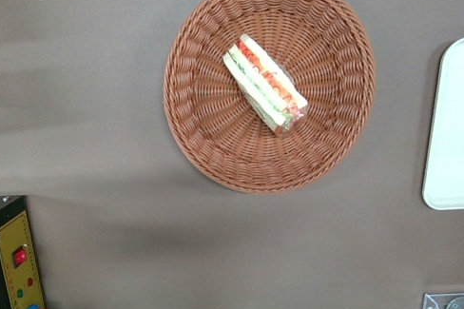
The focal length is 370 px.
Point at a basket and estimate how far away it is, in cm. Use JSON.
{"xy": [304, 25], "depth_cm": 52.8}
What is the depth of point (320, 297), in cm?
67.5
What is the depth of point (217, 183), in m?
0.610
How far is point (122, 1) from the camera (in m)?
0.528
